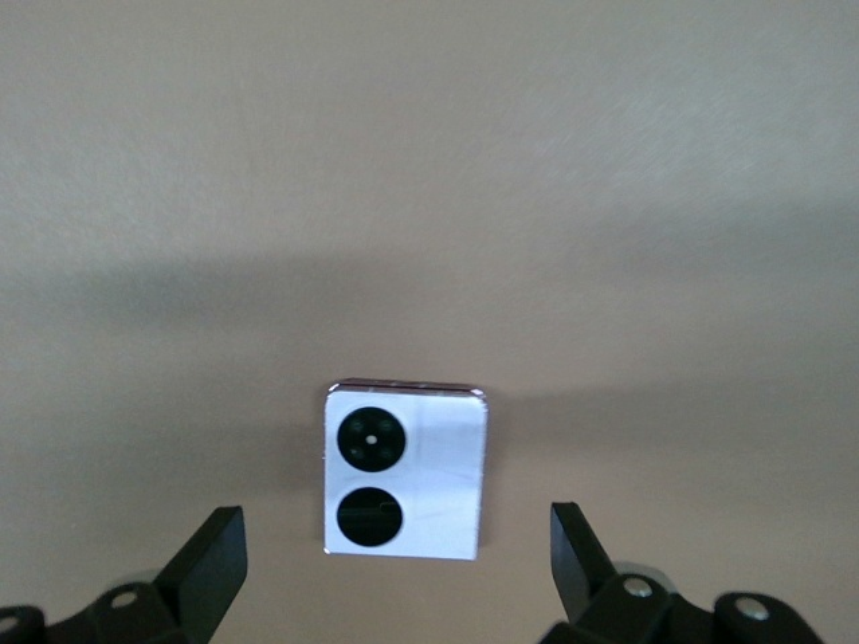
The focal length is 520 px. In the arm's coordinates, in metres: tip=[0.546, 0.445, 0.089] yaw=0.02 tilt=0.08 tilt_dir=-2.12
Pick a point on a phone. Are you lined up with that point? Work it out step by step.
Phone: pixel (404, 442)
Where the gripper would land: (413, 432)
Offset right in the picture ≈ -0.004 m
Offset up in the picture ≈ -0.004 m
Picture right, in the arm's axes = (cos(yaw), sin(yaw)) = (cos(0.02), sin(0.02)) = (1.000, 0.020)
Picture up, in the arm's axes = (-sin(yaw), cos(yaw)) = (-0.020, 1.000)
Move = offset right × picture right + offset up × picture up = -0.004 × (1.000, 0.020) + (-0.004) × (-0.020, 1.000) = (-0.004, -0.004) m
Target = tip + move = (0.546, 0.445) + (-0.004, -0.004) = (0.542, 0.441) m
Length of the move = √((-0.004)² + (-0.004)²) = 0.006 m
Lined up (within 0.02 m)? 0.006 < 0.02, so yes
